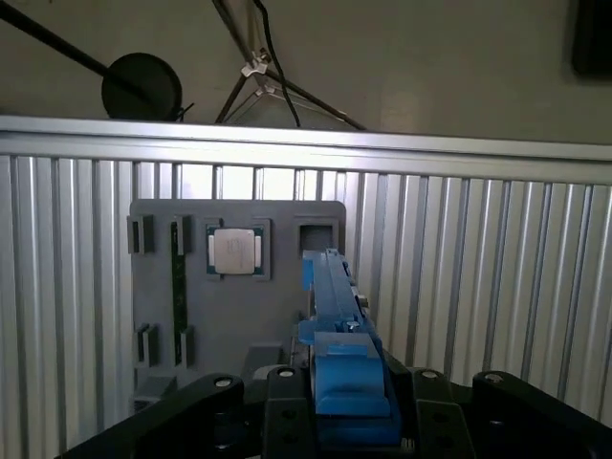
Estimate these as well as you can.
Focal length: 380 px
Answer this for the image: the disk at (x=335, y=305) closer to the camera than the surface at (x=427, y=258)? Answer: Yep
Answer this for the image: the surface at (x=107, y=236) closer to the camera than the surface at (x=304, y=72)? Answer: Yep
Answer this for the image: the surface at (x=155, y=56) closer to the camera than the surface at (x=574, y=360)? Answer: Nope
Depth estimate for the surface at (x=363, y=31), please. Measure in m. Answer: Approximately 1.123 metres.
